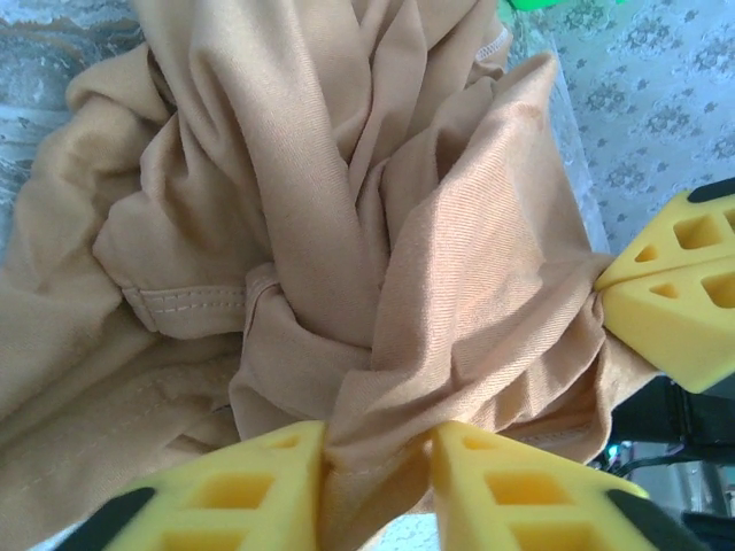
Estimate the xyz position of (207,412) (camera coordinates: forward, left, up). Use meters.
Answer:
(0.132, 0.049, -0.040)

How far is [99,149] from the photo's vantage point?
0.376 feet

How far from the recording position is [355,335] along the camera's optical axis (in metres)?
0.10

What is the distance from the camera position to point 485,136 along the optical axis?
0.09 meters

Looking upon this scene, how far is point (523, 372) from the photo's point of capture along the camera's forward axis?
106 mm

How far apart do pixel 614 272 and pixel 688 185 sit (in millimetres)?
618

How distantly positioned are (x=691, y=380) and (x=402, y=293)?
0.10 meters

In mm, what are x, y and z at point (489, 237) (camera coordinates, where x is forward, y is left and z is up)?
(97, -25, 8)

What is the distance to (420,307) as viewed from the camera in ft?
0.26

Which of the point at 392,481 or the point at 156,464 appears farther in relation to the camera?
the point at 156,464

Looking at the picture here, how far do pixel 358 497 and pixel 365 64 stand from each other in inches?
4.60

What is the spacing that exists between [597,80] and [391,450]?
705 millimetres

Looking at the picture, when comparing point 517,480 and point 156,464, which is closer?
point 517,480

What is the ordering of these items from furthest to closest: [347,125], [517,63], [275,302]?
[517,63]
[347,125]
[275,302]

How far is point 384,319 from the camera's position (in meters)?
0.08

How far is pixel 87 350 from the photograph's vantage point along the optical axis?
0.358ft

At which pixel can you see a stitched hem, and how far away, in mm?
(185,303), 117 mm

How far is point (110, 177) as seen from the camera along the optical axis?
0.12 m
